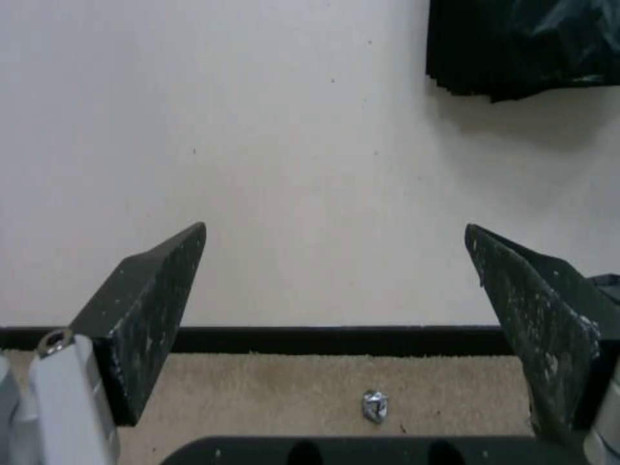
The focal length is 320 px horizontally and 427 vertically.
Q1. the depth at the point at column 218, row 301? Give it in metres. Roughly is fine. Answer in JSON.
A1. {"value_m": 0.69}

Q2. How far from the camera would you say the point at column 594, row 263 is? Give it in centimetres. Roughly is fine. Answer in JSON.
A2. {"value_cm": 56}

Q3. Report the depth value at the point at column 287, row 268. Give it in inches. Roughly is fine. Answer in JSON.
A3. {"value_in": 25}

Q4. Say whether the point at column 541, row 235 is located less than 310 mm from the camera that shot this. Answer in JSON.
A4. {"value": false}

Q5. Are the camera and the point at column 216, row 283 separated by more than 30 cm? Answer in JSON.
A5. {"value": true}

